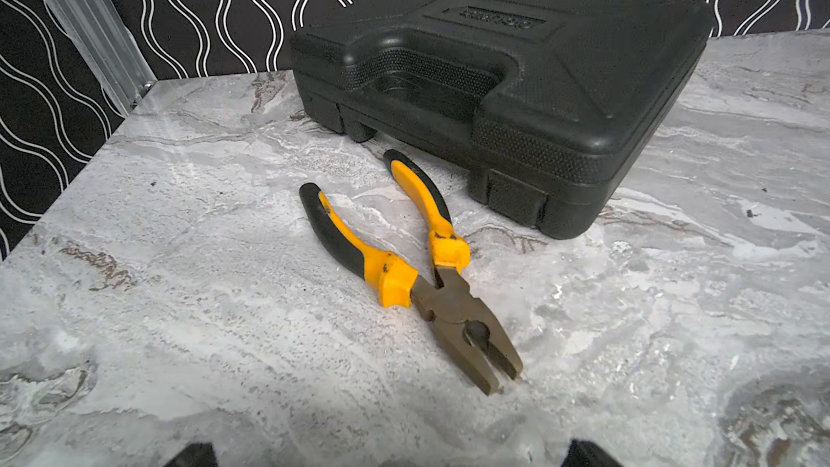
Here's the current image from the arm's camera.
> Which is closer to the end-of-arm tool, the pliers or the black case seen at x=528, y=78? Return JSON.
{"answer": "pliers"}
